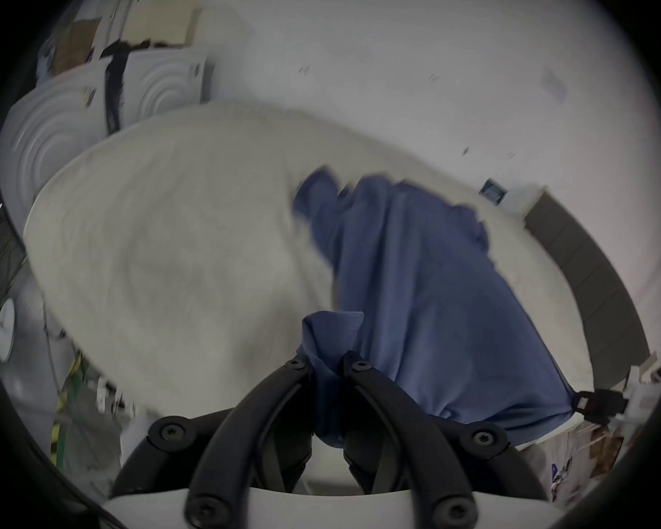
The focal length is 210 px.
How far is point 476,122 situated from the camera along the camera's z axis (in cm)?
74.5

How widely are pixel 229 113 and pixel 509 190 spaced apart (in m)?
1.540

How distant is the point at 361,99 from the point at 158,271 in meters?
1.134

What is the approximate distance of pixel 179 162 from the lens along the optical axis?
0.985 ft

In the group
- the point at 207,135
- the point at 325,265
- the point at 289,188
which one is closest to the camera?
the point at 325,265

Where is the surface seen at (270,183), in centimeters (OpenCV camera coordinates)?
(-10.2, -13.5, 32.1)

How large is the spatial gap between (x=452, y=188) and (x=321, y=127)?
58.4 centimetres

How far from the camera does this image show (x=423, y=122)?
84.1 cm

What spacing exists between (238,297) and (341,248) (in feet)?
0.432

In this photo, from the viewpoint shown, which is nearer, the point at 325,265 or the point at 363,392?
the point at 363,392

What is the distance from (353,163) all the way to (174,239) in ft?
1.495

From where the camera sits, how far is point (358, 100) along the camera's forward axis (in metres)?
0.840

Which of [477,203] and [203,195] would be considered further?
[477,203]

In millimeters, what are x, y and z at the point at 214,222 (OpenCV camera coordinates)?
(-148, -53, 234)

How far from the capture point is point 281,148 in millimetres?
436

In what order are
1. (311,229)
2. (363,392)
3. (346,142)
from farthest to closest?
(346,142)
(311,229)
(363,392)

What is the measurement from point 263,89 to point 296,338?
1313 mm

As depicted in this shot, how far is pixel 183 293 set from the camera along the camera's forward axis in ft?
0.547

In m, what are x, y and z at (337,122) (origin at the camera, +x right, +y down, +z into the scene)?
(0.039, -0.763, 0.948)

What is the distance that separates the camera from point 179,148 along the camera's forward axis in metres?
0.334

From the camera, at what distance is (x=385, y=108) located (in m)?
0.841

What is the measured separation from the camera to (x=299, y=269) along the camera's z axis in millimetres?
226

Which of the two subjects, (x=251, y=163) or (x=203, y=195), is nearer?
(x=203, y=195)
